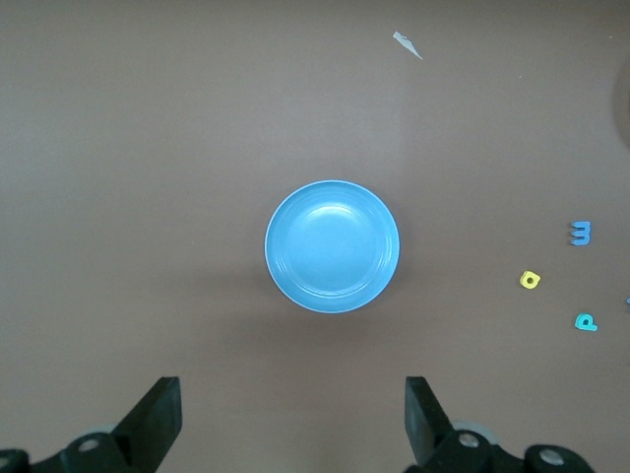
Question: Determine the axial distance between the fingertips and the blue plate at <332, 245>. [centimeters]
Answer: 41.6 cm

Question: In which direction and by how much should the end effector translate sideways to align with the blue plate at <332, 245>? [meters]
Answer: Right 0.031 m

